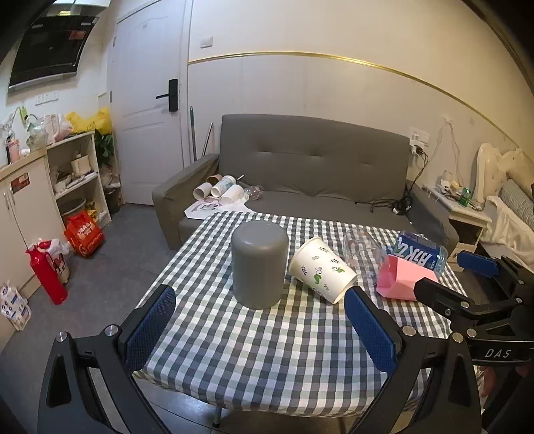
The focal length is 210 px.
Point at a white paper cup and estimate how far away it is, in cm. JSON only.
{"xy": [316, 265], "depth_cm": 26.2}
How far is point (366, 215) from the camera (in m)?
0.955
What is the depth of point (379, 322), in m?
0.070
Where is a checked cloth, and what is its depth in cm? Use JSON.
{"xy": [295, 356], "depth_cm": 20.1}
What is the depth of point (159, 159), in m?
1.458
